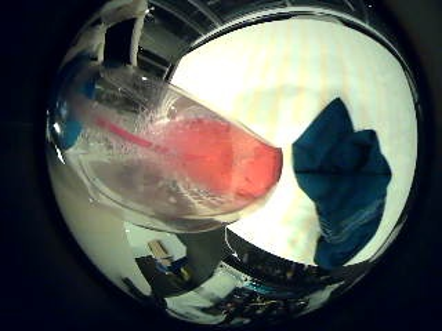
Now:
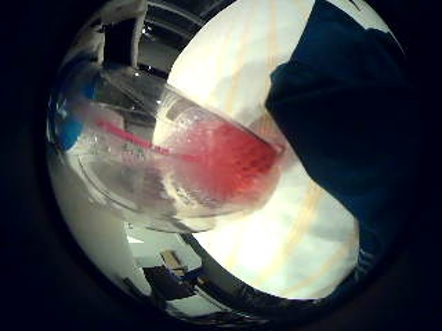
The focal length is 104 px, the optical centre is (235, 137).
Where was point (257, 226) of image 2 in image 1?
[274, 204]
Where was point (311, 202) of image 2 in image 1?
[297, 193]
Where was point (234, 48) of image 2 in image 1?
[269, 99]
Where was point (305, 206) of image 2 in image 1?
[295, 194]
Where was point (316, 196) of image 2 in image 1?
[300, 191]
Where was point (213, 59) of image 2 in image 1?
[248, 96]
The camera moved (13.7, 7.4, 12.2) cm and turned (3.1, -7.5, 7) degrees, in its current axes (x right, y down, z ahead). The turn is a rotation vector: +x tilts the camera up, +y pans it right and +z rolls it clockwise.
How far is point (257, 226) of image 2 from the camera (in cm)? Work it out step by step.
Same point in image 1: (274, 204)
Lens distortion: too large to triangulate
Depth by eye ≈ 10.0 cm
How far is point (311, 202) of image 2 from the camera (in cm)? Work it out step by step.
Same point in image 1: (297, 193)
Lens distortion: too large to triangulate
Depth by eye ≈ 7.2 cm
